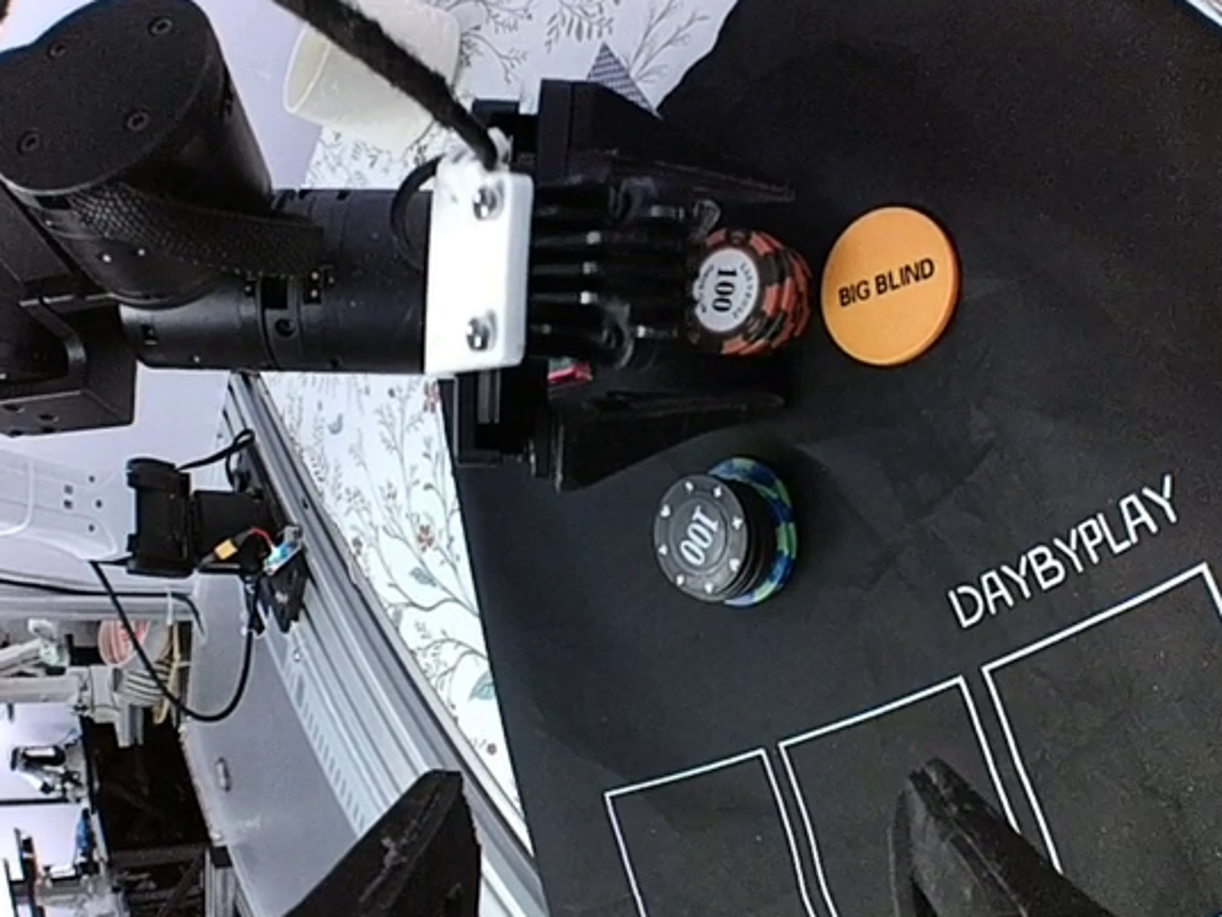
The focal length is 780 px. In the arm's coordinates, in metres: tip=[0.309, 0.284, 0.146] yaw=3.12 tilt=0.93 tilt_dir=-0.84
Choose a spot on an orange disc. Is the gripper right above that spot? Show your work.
Orange disc: pixel (890, 277)
Spot straight below the gripper: (1016, 659)
Offset right in the picture ≈ -0.029 m
Offset up in the picture ≈ 0.112 m
Picture right, in the arm's axes = (cos(yaw), sin(yaw)) = (cos(3.12), sin(3.12)) = (-1.000, 0.022)
Picture up, in the arm's axes = (-sin(yaw), cos(yaw)) = (-0.022, -1.000)
Move = offset right × picture right + offset up × picture up = -0.029 × (-1.000, 0.022) + 0.112 × (-0.022, -1.000) = (0.027, -0.113) m
New position = tip + move = (0.309, 0.284) + (0.027, -0.113) = (0.336, 0.171) m
Distance to move = √(0.027² + (-0.113)²) = 0.116 m
Lined up (within 0.02 m)? 0.116 ≥ 0.02, so no
